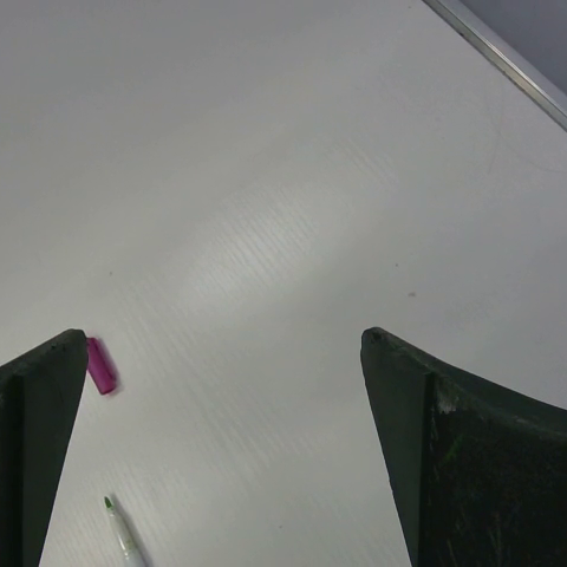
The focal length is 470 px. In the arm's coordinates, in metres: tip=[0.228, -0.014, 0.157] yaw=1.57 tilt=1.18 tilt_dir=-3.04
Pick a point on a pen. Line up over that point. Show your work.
Pen: pixel (128, 542)
Going straight down, the gripper lands at: (281, 378)
Gap right in the image ≈ -0.096 m
Gap up in the image ≈ -0.097 m
Image right, in the arm's axes = (cos(yaw), sin(yaw)) = (cos(1.57), sin(1.57)) = (0.001, 1.000)
Image up, in the arm's axes = (-sin(yaw), cos(yaw)) = (-1.000, 0.001)
Move = gap right × image right + gap up × image up = -0.096 × (0.001, 1.000) + (-0.097) × (-1.000, 0.001) = (0.097, -0.096) m
Target = tip + move = (0.228, -0.014) + (0.097, -0.096) = (0.325, -0.110) m
Distance to move = √(0.097² + (-0.096)²) = 0.136 m
Already lined up (within 0.02 m)? 0.136 ≥ 0.02, so no
